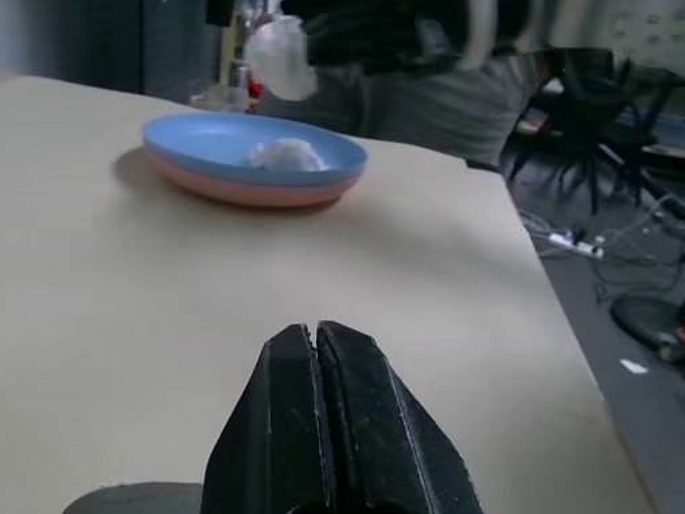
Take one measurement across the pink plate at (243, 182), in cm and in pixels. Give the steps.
True span ≈ 14.3 cm
Endpoints: (161, 173), (342, 194)
Apparent span = √((342 - 161)² + (194 - 173)²) = 182 px
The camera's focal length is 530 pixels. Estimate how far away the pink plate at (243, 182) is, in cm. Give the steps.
Distance from the camera = focal length × true span / apparent span = 530 × 14.3 / 182 = 41.6 cm
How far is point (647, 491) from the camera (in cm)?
22.2
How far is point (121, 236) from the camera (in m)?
0.34
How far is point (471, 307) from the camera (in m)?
0.33
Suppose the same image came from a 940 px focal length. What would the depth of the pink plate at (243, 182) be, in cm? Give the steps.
Distance from the camera = focal length × true span / apparent span = 940 × 14.3 / 182 = 73.9 cm
